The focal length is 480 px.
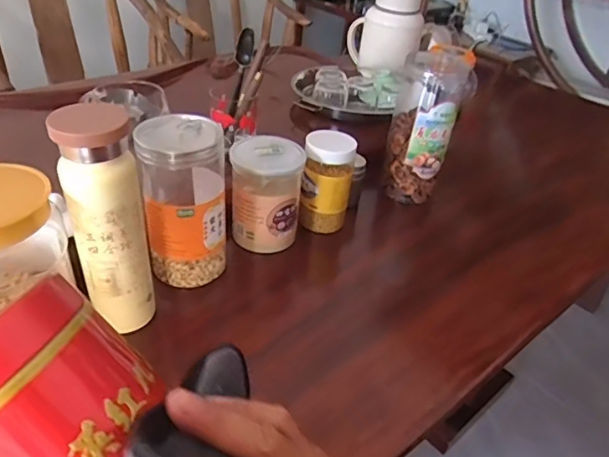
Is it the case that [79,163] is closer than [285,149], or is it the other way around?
[79,163]

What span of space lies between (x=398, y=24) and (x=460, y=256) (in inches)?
40.85

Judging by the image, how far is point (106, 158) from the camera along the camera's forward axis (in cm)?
37.3

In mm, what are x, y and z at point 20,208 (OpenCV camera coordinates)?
(-212, -15, 360)

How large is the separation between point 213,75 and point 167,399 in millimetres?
784

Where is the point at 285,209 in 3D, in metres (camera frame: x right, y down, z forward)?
(-0.023, -0.022, 0.558)

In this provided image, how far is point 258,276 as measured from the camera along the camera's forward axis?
2.027ft

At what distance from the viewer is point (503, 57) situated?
1.361 meters

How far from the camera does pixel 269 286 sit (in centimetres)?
62.9

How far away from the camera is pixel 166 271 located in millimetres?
515

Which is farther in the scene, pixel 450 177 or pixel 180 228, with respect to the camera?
pixel 450 177

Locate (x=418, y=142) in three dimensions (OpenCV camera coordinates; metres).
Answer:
(0.150, -0.114, 0.637)

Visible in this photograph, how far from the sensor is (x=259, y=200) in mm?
536

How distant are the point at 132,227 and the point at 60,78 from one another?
38.56 inches

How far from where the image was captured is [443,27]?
904 millimetres

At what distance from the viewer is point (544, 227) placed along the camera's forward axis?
114.5 centimetres

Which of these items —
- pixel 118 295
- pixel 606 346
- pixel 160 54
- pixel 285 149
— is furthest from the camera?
pixel 606 346

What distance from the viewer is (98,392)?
0.222 metres

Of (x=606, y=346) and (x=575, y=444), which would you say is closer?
(x=575, y=444)

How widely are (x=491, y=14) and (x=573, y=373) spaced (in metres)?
0.970

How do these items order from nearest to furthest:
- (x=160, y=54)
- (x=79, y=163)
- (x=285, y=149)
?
(x=79, y=163), (x=285, y=149), (x=160, y=54)

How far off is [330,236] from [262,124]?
0.278 meters

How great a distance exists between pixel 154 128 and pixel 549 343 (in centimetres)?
115.7
